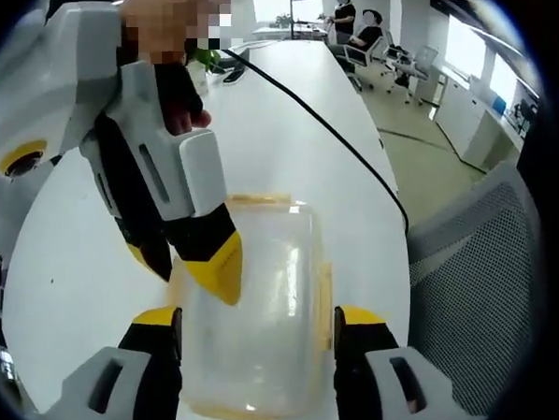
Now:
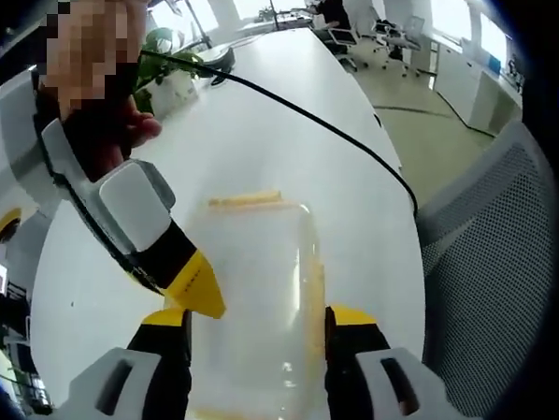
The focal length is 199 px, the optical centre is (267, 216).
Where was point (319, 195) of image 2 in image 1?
[323, 203]
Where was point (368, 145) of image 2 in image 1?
[372, 164]
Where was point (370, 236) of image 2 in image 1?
[366, 246]
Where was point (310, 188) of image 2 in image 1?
[315, 196]
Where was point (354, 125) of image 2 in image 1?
[360, 144]
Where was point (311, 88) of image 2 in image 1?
[322, 102]
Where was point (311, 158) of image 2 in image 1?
[318, 169]
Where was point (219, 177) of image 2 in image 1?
[227, 172]
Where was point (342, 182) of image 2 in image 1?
[345, 195]
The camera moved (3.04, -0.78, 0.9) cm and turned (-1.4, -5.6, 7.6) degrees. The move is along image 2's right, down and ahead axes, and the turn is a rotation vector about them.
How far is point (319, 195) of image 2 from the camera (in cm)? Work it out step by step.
Match in image 1: (323, 203)
Lens distortion: small
Without the rotation = (323, 203) rotated by (1.4, 5.6, -7.6) degrees = (342, 189)
Parallax in x = 342 - 319 = 23 px
Pixels from centre = 342 - 267 = 75 px
Depth = (focal length * move right - pixels from centre * move ahead) / parallax = (199 * 3.04 - 75 * 0.9) / 23 = (604.96 - 67.5) / 23 = 537.46 / 23 = 23.4 cm
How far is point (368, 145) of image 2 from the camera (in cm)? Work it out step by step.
Match in image 1: (372, 164)
Lens distortion: too large to triangulate
Depth ≈ 24.7 cm
